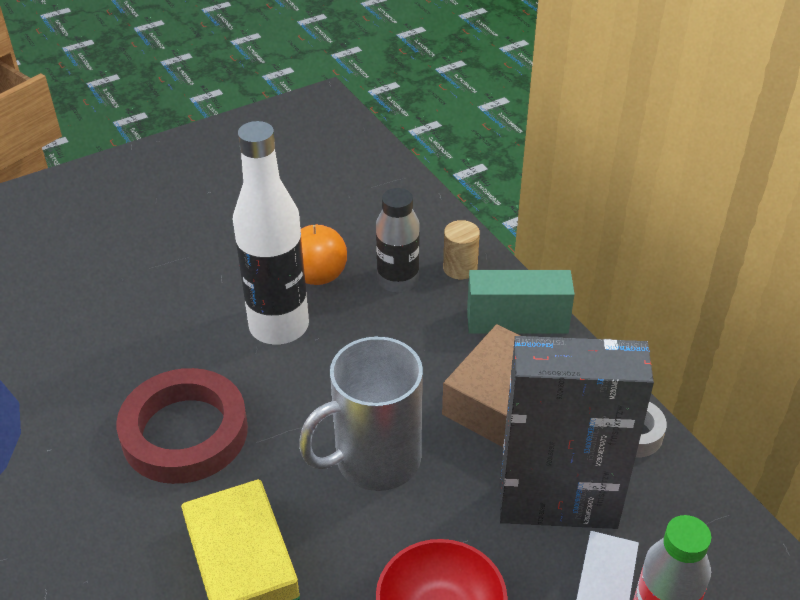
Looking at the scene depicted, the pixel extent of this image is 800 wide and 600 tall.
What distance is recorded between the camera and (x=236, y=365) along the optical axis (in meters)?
1.020

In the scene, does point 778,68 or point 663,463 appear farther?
point 778,68

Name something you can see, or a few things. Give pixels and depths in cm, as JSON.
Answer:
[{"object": "bottle", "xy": [397, 242], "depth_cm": 104.3}, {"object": "cylinder", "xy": [460, 249], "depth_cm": 107.5}]

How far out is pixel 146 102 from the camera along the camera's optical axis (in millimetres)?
2617

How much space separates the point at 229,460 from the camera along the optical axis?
0.934 m

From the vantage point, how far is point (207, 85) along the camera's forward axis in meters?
2.669

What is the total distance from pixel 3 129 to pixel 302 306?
936 millimetres

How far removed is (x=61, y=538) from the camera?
88.2 centimetres

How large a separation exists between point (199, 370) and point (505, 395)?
0.283 meters

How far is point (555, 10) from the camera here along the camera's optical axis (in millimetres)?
1473

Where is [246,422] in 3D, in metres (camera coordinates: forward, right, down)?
(0.957, -0.138, 0.110)

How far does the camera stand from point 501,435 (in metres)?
0.937

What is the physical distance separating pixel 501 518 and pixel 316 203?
18.16 inches

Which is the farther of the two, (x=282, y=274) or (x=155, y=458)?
(x=282, y=274)

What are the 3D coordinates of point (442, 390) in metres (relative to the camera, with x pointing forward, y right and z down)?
(0.996, 0.040, 0.085)

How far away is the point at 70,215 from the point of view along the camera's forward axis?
1182 mm

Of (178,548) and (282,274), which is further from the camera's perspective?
(282,274)

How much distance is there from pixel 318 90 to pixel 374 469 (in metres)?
0.626
